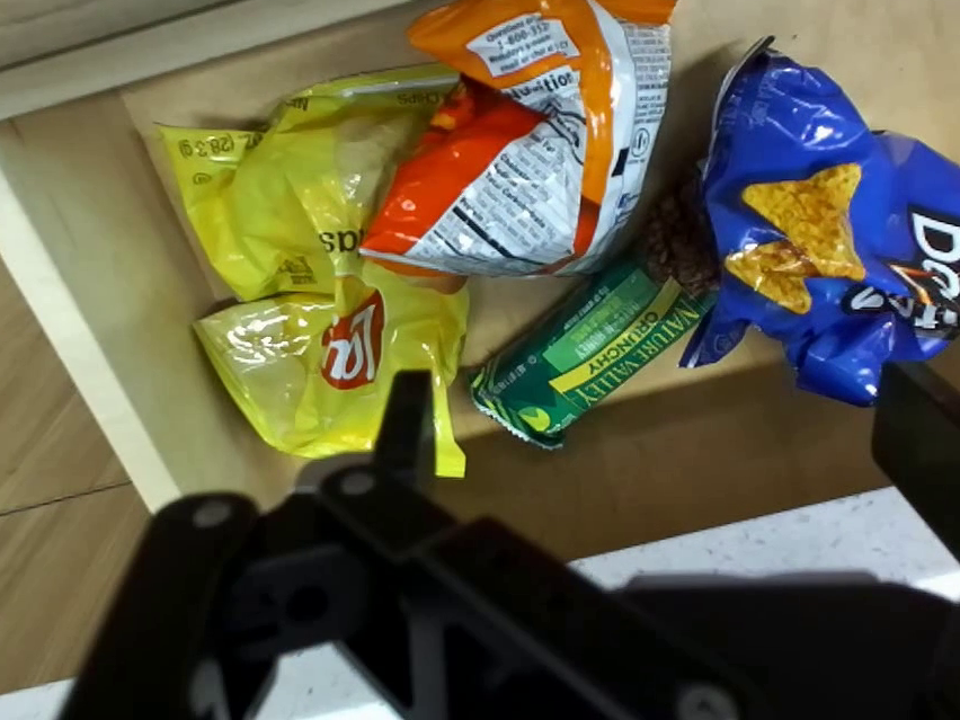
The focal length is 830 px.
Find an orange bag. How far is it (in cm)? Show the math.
Position in the image: (516, 188)
Edge pixels: (438, 113), (648, 158)
Span in pixels = sqrt((648 - 438)**2 + (158 - 113)**2) = 215 px
True span ~ 6.6 cm
Depth = focal length * true span / span in pixels = 830 * 6.6 / 215 = 25.5 cm
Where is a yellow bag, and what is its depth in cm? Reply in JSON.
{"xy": [310, 346], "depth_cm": 30.5}
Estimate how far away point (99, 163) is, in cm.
27.4
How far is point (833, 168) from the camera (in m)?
0.253
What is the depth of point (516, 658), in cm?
8.1
